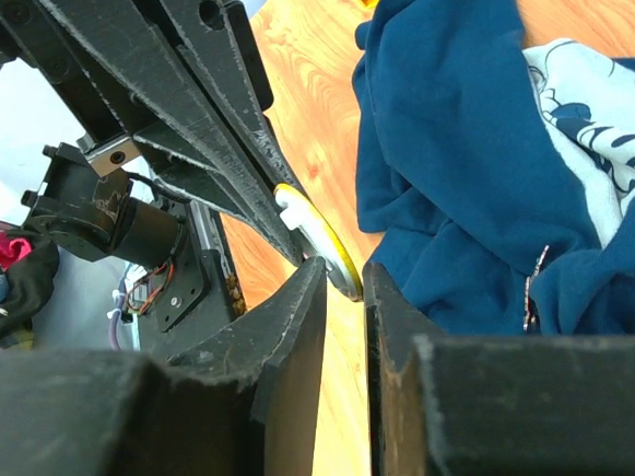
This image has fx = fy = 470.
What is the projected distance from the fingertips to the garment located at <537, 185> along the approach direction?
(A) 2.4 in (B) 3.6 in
B
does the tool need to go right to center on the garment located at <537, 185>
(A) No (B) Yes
B
